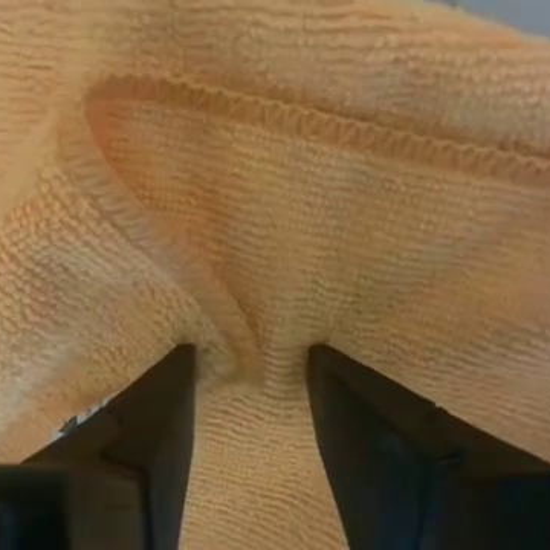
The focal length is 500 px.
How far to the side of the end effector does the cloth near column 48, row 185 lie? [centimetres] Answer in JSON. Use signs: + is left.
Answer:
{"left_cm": 4.1}
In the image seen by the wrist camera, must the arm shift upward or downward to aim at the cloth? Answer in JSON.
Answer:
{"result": "up"}
